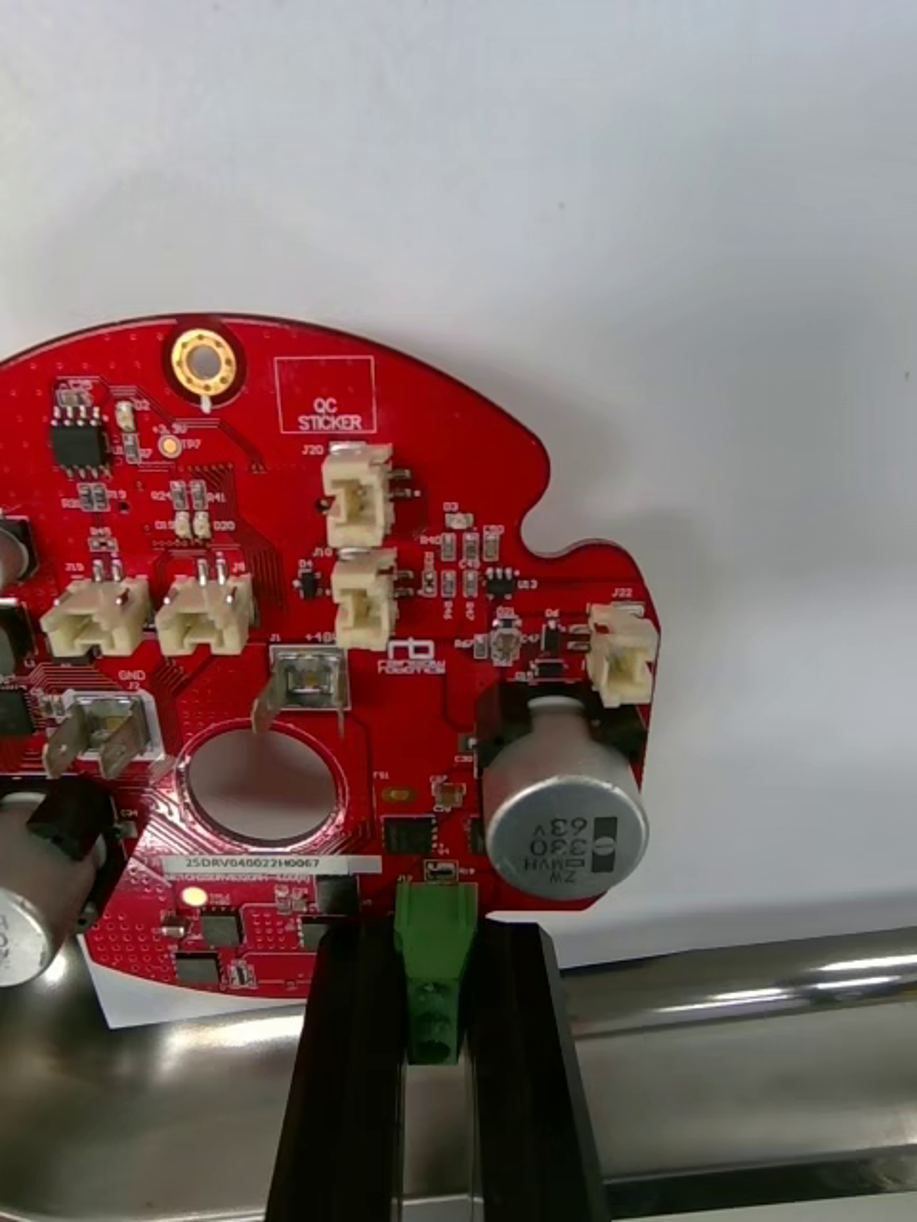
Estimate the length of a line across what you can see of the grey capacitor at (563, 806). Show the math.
Actual size ≈ 2.3 cm
Endpoints: (555, 697), (571, 900)
Size in pixels = sqrt((571 - 555)^2 + (900 - 697)^2) = 204 px
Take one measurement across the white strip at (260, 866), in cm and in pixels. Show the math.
Actual size ≈ 3.0 cm
Endpoints: (161, 866), (381, 866)
Size in pixels = 381 - 161 = 220 px
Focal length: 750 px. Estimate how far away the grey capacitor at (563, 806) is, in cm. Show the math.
Distance = focal length * actual size / size in pixels = 750 * 2.3 / 204 = 8.5 cm
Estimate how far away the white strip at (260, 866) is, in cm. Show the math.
Distance = focal length * actual size / size in pixels = 750 * 3.0 / 220 = 10.2 cm
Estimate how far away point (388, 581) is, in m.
0.083
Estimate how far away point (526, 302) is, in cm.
8.7
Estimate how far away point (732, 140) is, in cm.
8.1
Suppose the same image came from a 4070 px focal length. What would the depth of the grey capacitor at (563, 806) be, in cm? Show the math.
Distance = focal length * actual size / size in pixels = 4070 * 2.3 / 204 = 45.9 cm
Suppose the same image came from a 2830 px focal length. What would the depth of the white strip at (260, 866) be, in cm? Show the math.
Distance = focal length * actual size / size in pixels = 2830 * 3.0 / 220 = 38.6 cm
